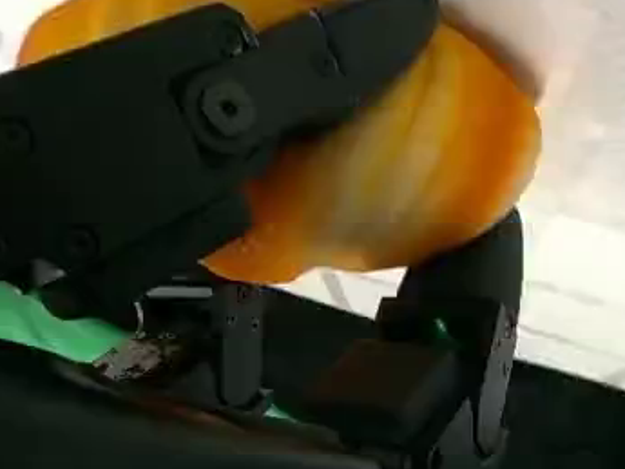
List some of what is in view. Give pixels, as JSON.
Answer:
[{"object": "orange loaf", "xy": [390, 172]}]

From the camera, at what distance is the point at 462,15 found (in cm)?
13.7

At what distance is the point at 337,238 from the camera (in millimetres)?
117

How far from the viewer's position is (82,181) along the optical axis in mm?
77

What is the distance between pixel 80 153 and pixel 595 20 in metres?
0.09

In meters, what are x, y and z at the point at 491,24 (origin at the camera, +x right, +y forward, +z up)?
(0.034, 0.136, 0.040)

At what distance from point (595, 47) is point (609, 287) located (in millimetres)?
147

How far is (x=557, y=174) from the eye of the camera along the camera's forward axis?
18.5 cm

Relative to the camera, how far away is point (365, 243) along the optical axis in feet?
0.38

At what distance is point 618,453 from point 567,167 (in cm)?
64.8

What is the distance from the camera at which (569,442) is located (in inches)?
28.61

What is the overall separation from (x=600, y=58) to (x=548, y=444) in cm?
68.0

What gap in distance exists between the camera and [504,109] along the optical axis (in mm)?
125

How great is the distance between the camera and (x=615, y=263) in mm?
228

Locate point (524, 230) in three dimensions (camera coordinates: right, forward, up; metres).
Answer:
(0.071, 0.232, 0.001)
